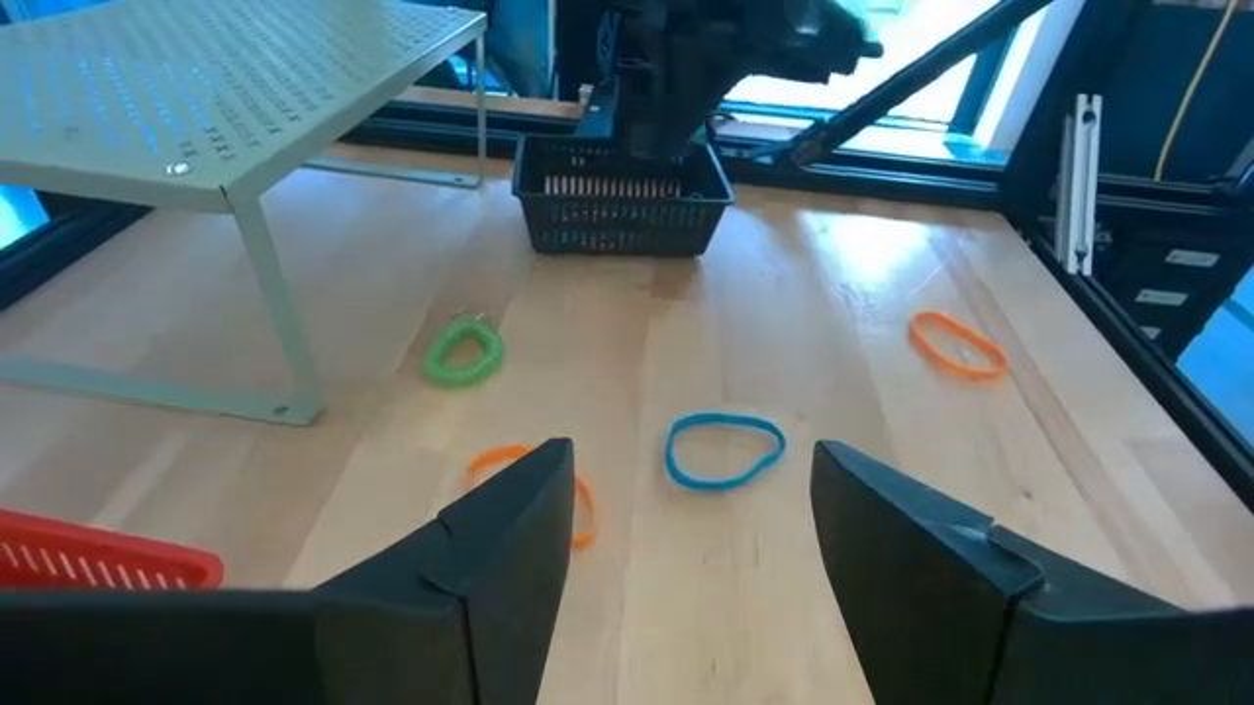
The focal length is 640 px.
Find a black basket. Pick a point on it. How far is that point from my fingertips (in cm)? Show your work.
Where the fingertips would meet: at (691, 469), depth: about 11.0 cm
Black basket: at (612, 204), depth: about 44.3 cm
Forward = object depth - fingertip depth = 44.3 - 11.0 = 33.3 cm
Right of the fingertips: about -2.4 cm
Down from the fingertips: about -12.7 cm
Distance = sqrt(forward^2 + right^2 + down^2) = sqrt(33.3^2 + (-2.4)^2 + (-12.7)^2) = 35.7 cm
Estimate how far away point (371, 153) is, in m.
0.59
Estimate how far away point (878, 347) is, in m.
0.42
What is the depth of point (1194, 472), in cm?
35.4
